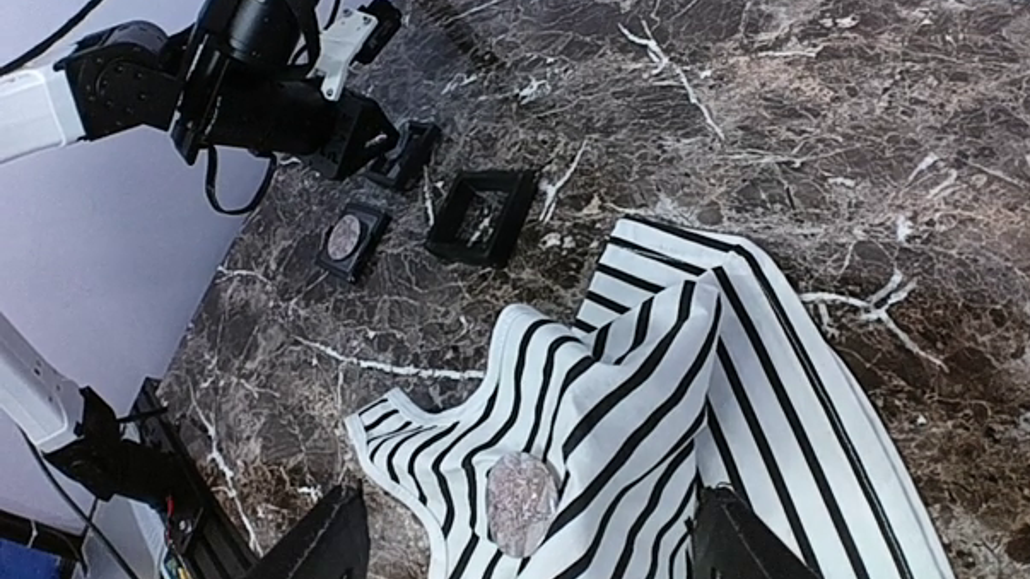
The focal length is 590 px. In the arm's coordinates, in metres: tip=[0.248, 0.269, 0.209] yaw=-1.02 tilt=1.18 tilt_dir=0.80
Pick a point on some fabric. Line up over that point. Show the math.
Fabric: at (608, 409)
Where the gripper would land: (751, 562)
Offset right in the image ≈ -0.028 m
Offset up in the image ≈ 0.057 m
Image right, in the arm's axes = (cos(yaw), sin(yaw)) = (cos(-1.02), sin(-1.02)) = (0.523, -0.852)
Image up, in the arm's axes = (-sin(yaw), cos(yaw)) = (0.852, 0.523)
Move = offset right × image right + offset up × image up = -0.028 × (0.523, -0.852) + 0.057 × (0.852, 0.523) = (0.034, 0.054) m
New position = tip + move = (0.248, 0.269) + (0.034, 0.054) = (0.282, 0.323) m
Length of the move = √(0.034² + 0.054²) = 0.064 m
Lined up before moving (within 0.02 m)? 0.064 ≥ 0.02, so no
